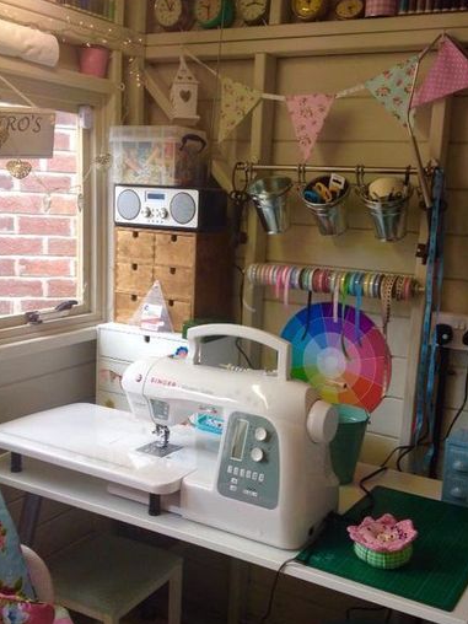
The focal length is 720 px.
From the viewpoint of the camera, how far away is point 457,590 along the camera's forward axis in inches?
56.2

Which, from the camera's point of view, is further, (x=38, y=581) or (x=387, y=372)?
(x=387, y=372)

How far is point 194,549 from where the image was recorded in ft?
8.59

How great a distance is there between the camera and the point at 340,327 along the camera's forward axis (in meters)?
2.26

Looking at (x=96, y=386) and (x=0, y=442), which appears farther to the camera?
(x=96, y=386)

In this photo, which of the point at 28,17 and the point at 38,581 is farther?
the point at 28,17

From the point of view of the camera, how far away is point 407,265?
214cm

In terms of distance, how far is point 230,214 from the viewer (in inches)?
94.1

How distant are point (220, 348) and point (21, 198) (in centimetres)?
77

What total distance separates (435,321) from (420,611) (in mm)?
915

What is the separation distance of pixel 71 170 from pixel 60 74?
0.33m

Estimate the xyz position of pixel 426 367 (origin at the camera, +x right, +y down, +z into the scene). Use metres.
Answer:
(0.56, 0.16, 2.07)

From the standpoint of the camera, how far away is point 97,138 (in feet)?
8.06

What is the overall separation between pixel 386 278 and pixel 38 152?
1.04 metres

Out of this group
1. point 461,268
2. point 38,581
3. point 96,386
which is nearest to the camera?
point 38,581

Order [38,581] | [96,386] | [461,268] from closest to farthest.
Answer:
[38,581], [461,268], [96,386]

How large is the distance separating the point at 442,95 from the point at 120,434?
49.7 inches

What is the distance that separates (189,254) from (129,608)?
107 centimetres

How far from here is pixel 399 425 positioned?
2189mm

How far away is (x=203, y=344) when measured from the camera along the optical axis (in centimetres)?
219

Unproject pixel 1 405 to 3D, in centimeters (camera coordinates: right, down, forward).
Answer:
(-72, 29, 223)

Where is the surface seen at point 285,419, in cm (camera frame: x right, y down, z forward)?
(11, 24, 159)

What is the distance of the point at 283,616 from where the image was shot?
247 centimetres
